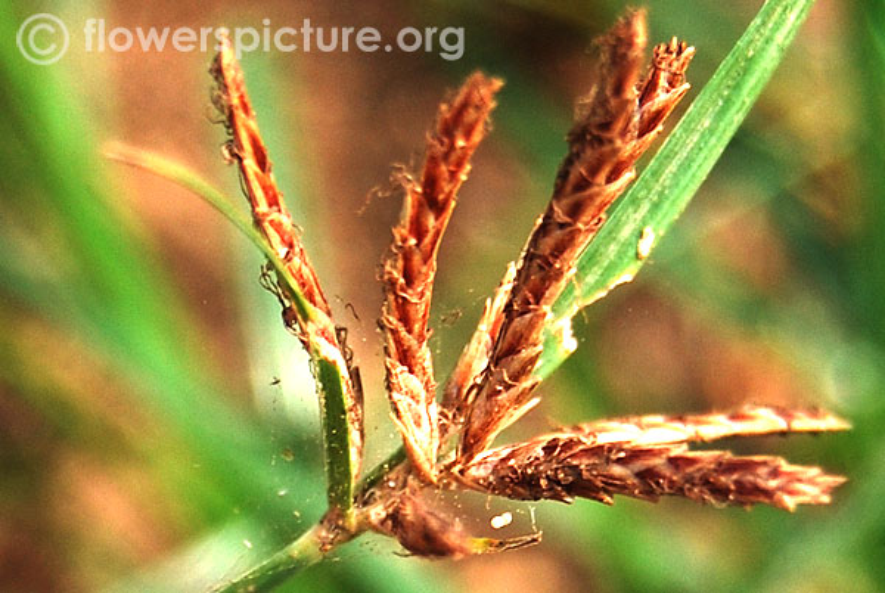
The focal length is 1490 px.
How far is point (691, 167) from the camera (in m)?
0.065
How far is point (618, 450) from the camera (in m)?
0.055
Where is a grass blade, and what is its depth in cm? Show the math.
Position in the image: (306, 310)
Edge pixels: (120, 145), (350, 519)
Size in the image = √((350 − 120)² + (519 − 145)²) = 439 px
Real size ≈ 1.6 cm
Distance = focal length × real size / size in the image = 1490 × 1.6 / 439 = 5.4 cm
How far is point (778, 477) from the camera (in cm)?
5.3
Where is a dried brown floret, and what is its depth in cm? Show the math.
Position in the image: (574, 211)
Edge pixels: (468, 459), (640, 12)
Size in the image = √((640 − 468)² + (459 − 12)²) = 479 px
Real size ≈ 1.7 cm
Distance = focal length × real size / size in the image = 1490 × 1.7 / 479 = 5.3 cm
